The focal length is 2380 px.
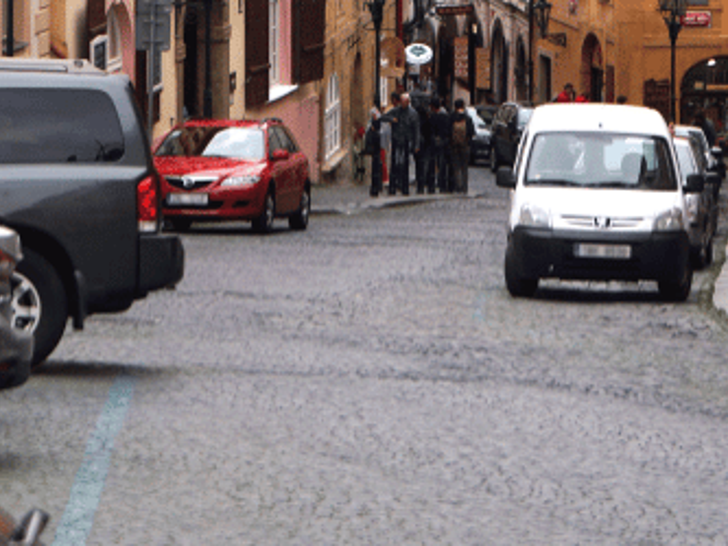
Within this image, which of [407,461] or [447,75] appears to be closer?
[407,461]

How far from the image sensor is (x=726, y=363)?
14.6 m

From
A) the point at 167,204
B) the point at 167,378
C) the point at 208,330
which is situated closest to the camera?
the point at 167,378

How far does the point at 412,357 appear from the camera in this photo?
14.2 meters

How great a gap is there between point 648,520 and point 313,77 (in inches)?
1692

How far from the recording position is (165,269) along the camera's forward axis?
1279cm

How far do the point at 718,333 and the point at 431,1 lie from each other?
47.3 meters

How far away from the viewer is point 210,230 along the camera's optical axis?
3011 centimetres

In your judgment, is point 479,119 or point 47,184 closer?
point 47,184

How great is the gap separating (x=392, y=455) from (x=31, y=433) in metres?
1.54

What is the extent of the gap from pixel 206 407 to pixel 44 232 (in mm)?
1923

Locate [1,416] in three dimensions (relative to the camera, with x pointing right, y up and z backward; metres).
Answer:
(-1.60, -0.63, -10.48)

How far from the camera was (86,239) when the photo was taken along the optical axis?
12.5m

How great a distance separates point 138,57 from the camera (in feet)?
135

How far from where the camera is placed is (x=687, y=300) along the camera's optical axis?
812 inches

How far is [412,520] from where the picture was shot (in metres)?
7.71

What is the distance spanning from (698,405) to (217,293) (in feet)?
25.1

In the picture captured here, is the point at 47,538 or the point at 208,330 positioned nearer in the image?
the point at 47,538

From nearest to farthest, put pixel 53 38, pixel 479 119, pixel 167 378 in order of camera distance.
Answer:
pixel 167 378 < pixel 53 38 < pixel 479 119

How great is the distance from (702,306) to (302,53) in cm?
3104

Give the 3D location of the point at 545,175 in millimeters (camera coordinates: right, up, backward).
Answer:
(1587, 851, -20762)

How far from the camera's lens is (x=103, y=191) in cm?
1256

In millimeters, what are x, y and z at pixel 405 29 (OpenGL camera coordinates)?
(1109, 6507, -63428)
